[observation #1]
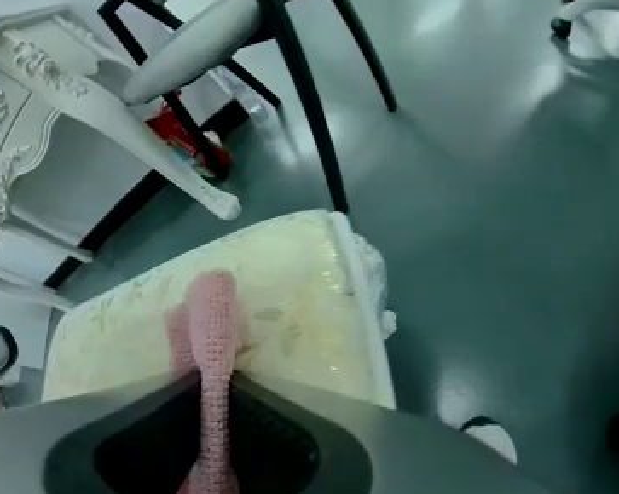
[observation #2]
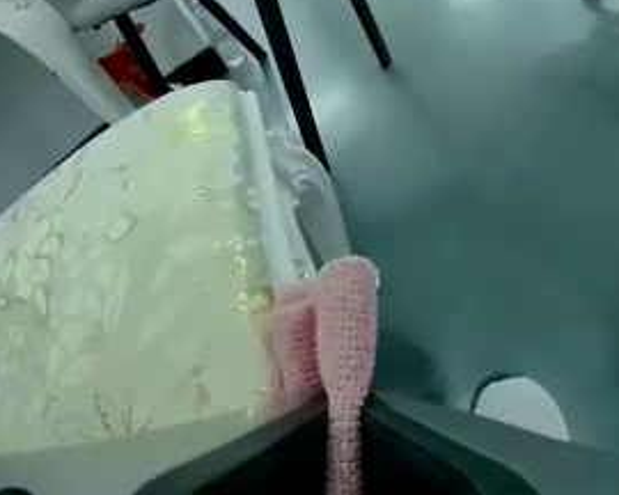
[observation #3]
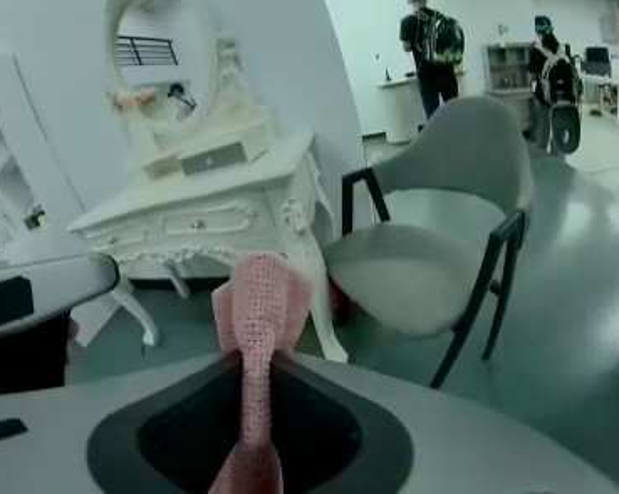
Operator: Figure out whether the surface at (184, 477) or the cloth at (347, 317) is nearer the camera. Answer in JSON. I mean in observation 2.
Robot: {"value": "surface at (184, 477)"}
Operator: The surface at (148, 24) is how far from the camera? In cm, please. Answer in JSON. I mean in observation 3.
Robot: {"value_cm": 66.2}
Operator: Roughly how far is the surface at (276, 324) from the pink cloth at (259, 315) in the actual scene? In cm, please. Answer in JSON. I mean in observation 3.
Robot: {"value_cm": 0.8}
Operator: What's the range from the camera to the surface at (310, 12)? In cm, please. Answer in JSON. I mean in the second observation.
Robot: {"value_cm": 101.4}
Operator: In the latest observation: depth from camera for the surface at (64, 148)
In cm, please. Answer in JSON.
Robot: {"value_cm": 96.4}
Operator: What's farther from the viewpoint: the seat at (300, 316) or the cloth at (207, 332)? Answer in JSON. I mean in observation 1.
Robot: {"value": "seat"}
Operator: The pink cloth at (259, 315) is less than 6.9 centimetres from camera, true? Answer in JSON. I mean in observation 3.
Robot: {"value": false}
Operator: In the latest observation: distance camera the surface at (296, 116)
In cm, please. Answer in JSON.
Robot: {"value_cm": 83.5}
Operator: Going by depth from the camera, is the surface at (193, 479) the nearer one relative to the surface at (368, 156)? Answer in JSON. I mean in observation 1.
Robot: {"value": true}
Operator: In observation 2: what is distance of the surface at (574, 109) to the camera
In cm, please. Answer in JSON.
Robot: {"value_cm": 52.8}
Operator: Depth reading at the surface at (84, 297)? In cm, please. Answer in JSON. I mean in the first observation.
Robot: {"value_cm": 95.7}
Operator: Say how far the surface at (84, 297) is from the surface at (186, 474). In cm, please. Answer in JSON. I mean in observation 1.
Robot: {"value_cm": 140.1}
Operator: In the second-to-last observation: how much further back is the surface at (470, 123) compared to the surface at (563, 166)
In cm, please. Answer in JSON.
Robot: {"value_cm": 10.6}
